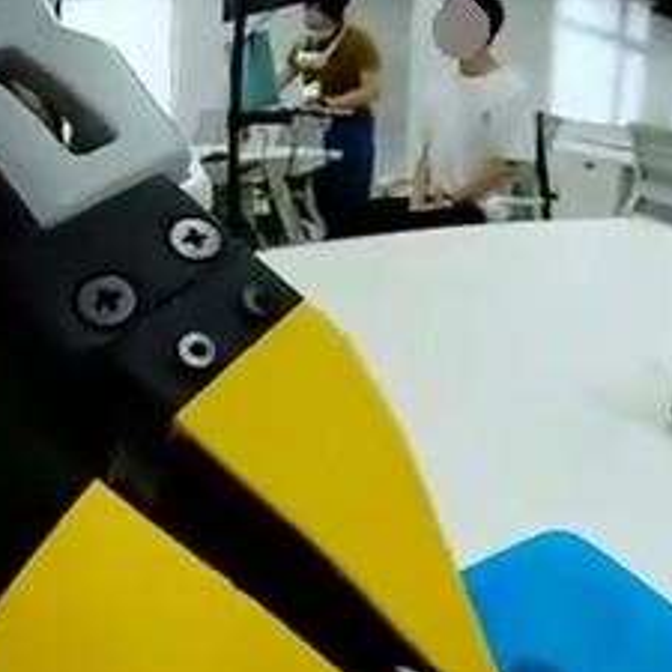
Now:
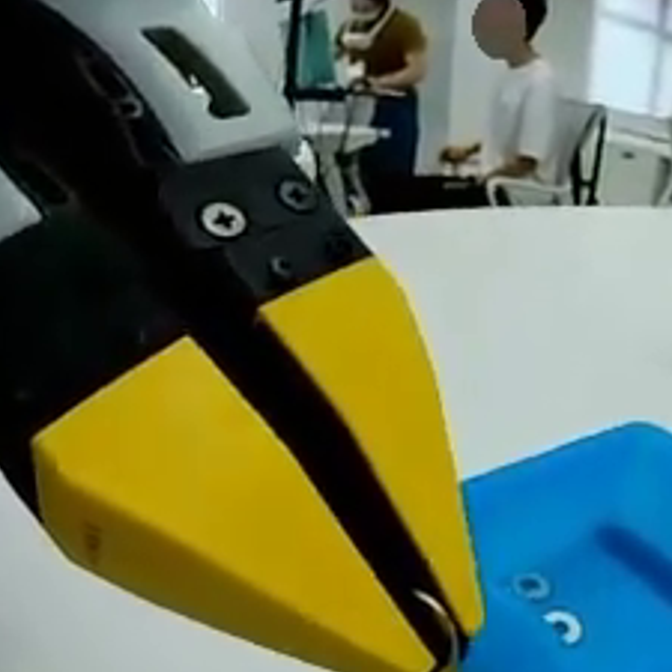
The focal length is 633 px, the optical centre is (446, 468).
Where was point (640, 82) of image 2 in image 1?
[601, 90]
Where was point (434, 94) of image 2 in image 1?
[391, 111]
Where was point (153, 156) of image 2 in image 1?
moved
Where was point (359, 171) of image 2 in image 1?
[314, 194]
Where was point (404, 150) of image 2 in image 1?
[360, 171]
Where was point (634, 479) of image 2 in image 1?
[569, 598]
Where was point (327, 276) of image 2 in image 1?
moved
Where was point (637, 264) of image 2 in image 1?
[590, 285]
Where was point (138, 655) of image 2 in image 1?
out of view
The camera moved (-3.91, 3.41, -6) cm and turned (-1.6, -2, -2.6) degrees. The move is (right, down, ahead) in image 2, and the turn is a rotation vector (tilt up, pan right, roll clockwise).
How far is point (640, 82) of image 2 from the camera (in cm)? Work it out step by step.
Same point in image 1: (601, 90)
Lens distortion: too large to triangulate
Depth ≈ 424.6 cm
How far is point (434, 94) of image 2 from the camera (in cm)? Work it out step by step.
Same point in image 1: (391, 111)
Lens distortion: too large to triangulate
Depth ≈ 373.9 cm
